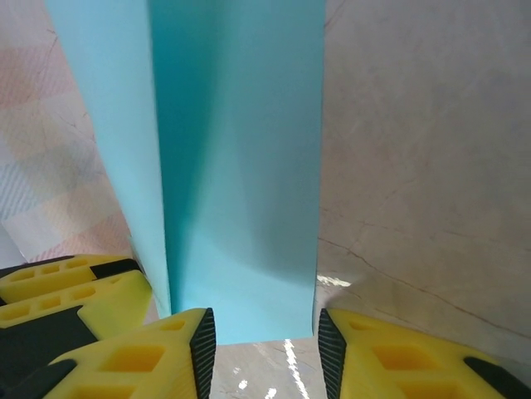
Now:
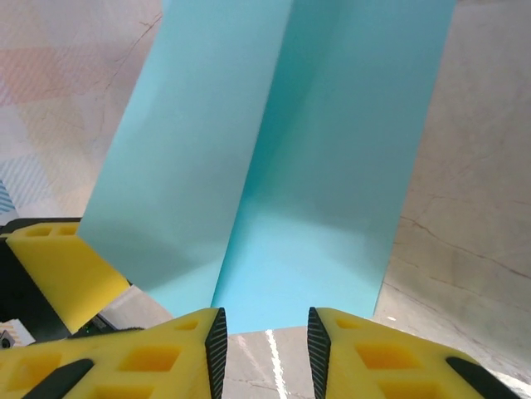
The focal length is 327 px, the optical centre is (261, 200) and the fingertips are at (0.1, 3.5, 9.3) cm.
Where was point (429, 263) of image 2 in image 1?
[370, 294]
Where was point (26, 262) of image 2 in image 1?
out of view
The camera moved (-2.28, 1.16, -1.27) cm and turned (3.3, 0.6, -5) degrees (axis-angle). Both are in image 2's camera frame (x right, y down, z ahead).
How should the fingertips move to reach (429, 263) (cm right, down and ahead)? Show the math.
Same point in image 1: (370, 294)
Lens distortion: small
With the camera's turn undone = (370, 294) rotated by (-3.3, -0.6, 5) degrees = (359, 324)
Shift in x = 359 - 429 = -70 px
Pixels from centre = 359 - 261 = 98 px
Depth = (focal length * move right - pixels from centre * move ahead) / shift = (327 * (-2.28) - 98 * (-1.27)) / (-70) = (-745.56 - (-124.46)) / (-70) = -621.1 / (-70) = 8.9 cm
Right of the camera = (x - centre x) * depth / focal length = (429 - 261) * 8.9 / 327 = 4.6 cm
Down from the camera = (y - centre y) * depth / focal length = (263 - 200) * 8.9 / 327 = 1.7 cm
Offset = (right, down, depth) - fingertips = (4.6, 1.7, 8.9) - (0.1, 3.5, 9.3) = (4.5, -1.8, -0.4) cm
Is that point where the fingertips would close? maybe
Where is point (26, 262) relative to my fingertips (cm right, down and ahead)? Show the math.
Same point in image 1: out of view, so can't triangulate
Depth by eye: about 13.4 cm
Right of the camera: about -9.8 cm
Down from the camera: about 2.5 cm
Offset = (right, down, depth) - fingertips = (-9.8, 2.5, 13.4) - (0.1, 3.5, 9.3) = (-9.9, -1.0, 4.1) cm
Is that point where the fingertips would close? no
